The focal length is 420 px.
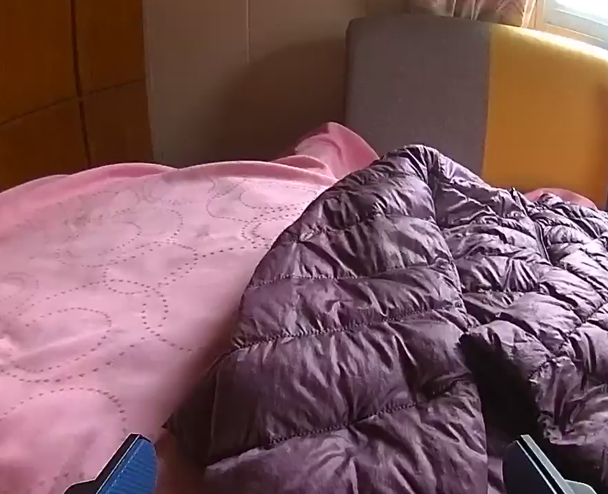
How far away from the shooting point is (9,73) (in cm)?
81.5

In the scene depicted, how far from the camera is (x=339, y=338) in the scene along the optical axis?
0.262 m

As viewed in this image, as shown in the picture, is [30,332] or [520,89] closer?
[30,332]

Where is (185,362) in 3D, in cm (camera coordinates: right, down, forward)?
(-8.8, 8.3, 29.6)

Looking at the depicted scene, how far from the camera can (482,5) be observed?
112.5 centimetres

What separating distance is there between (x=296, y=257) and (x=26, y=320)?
274mm

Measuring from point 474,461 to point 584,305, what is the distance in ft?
0.600

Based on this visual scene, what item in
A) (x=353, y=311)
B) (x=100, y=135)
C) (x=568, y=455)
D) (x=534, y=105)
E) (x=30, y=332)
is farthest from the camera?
(x=100, y=135)

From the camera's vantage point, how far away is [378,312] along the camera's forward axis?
0.289 meters

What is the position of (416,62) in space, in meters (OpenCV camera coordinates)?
(0.308, -0.539, 1.113)

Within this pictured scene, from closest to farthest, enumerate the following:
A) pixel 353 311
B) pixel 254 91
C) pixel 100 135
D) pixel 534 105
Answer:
pixel 353 311 → pixel 534 105 → pixel 100 135 → pixel 254 91

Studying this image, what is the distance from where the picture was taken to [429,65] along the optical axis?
1105mm

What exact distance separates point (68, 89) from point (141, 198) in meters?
0.730

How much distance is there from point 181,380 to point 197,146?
1528 mm

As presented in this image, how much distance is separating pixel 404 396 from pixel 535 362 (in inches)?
3.37

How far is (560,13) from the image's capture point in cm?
116.5

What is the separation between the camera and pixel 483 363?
9.42 inches

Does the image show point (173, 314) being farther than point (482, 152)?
No

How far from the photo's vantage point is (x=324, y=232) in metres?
0.399

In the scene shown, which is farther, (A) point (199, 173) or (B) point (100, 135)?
(B) point (100, 135)

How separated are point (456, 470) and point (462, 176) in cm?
47.8

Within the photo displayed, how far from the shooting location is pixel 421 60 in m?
1.108

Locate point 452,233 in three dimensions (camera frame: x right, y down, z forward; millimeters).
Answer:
(168, -19, 465)
